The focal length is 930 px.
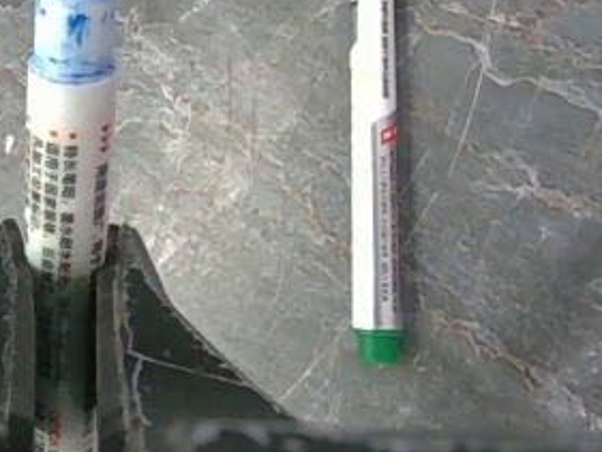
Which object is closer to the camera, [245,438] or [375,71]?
[245,438]

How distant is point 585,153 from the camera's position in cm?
21.7

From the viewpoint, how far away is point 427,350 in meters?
0.222

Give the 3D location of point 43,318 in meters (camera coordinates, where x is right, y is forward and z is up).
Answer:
(-0.029, 0.102, -0.011)

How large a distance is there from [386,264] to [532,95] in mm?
50

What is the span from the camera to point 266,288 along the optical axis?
0.233 m

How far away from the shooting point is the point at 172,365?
92 mm

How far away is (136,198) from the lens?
0.244m

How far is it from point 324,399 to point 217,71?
0.281 feet

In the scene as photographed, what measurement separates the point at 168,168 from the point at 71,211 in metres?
0.132

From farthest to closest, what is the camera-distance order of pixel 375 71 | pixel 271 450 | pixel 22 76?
pixel 22 76 → pixel 375 71 → pixel 271 450

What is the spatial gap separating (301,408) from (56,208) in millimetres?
128

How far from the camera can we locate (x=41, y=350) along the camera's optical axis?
0.093 m

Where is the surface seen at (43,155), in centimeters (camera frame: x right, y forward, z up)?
(-3.1, 10.8, 0.8)

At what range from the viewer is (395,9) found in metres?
0.231

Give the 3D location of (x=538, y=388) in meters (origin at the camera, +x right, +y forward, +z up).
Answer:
(0.048, 0.216, -0.034)

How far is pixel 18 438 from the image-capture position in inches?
2.73

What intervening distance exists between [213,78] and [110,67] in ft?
0.453

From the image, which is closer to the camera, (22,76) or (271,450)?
(271,450)

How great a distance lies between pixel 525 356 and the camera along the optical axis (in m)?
0.217

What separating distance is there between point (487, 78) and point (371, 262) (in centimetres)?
5.0

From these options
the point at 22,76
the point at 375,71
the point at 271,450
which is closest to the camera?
the point at 271,450
